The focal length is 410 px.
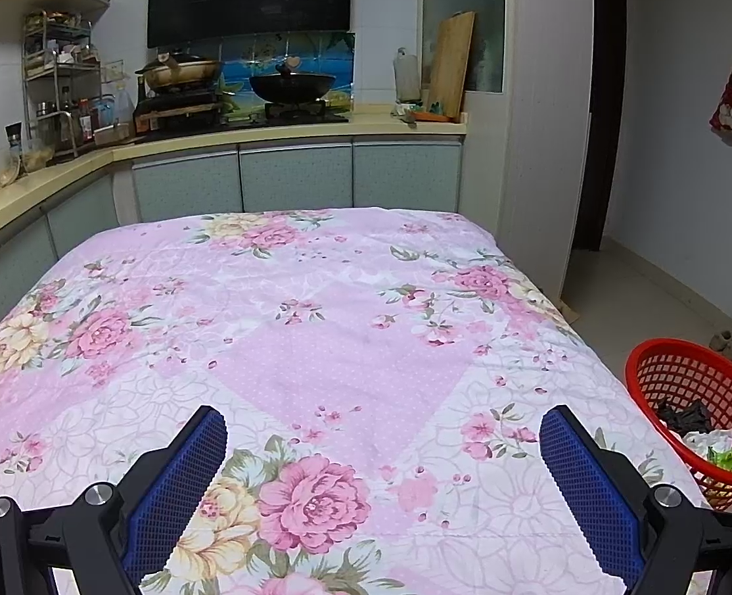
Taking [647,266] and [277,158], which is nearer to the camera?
[277,158]

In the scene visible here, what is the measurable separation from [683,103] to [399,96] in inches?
61.22

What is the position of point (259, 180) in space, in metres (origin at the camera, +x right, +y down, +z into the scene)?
(-0.337, -0.369, 1.218)

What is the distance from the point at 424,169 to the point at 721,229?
160.5cm

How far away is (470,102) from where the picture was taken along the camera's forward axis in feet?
3.94

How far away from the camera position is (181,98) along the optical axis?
1.18 metres

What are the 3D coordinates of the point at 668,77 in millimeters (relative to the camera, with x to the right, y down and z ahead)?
(1648, -1220, 1513)

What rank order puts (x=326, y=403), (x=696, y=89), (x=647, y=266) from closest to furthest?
(x=326, y=403) < (x=696, y=89) < (x=647, y=266)

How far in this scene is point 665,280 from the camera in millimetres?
1863

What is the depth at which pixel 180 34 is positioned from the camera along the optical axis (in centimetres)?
126.2

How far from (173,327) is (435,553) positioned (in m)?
0.31

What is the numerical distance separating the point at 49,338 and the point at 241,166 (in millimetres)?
964

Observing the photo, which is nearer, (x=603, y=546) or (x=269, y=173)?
(x=603, y=546)

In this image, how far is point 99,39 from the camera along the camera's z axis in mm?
1216

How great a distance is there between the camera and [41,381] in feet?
0.91

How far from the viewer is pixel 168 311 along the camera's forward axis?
38.5cm

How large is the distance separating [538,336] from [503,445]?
0.14 meters

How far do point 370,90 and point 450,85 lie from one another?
20.59 inches

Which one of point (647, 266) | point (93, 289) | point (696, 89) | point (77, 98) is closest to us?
point (93, 289)

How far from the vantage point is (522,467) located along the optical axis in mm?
222

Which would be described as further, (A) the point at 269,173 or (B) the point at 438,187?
(B) the point at 438,187

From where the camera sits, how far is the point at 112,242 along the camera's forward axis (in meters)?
0.52

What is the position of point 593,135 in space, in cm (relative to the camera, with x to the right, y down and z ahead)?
(133.2, -96.7, 198.7)
